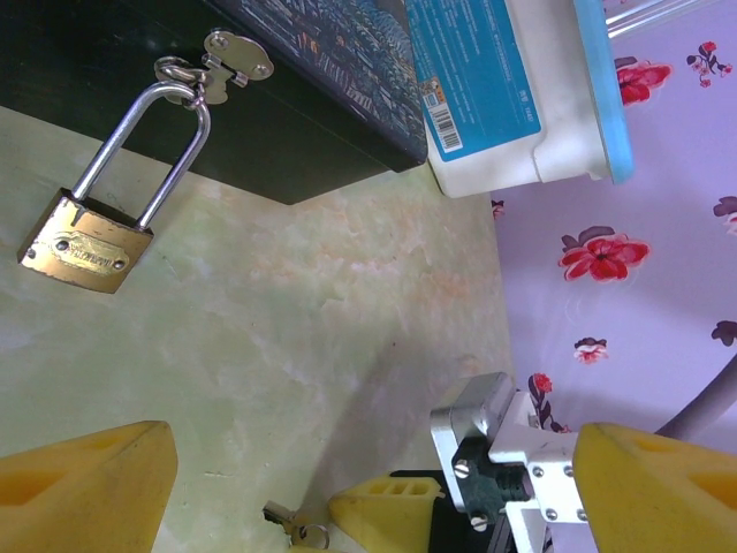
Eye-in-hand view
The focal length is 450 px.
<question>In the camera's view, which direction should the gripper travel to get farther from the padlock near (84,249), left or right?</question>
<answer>right</answer>
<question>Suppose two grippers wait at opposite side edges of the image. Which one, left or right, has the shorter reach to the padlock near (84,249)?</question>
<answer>left</answer>
